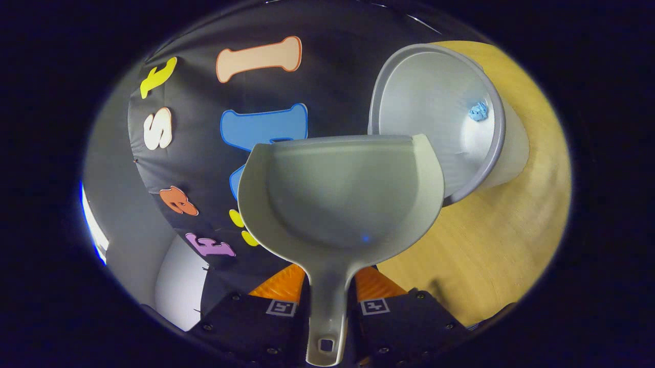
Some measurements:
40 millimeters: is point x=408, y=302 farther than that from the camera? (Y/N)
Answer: Y
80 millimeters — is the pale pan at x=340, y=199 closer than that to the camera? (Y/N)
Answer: N
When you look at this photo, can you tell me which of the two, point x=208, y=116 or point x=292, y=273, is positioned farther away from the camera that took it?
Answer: point x=208, y=116
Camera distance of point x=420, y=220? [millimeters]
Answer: 124
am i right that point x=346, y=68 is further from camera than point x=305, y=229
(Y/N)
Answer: Y
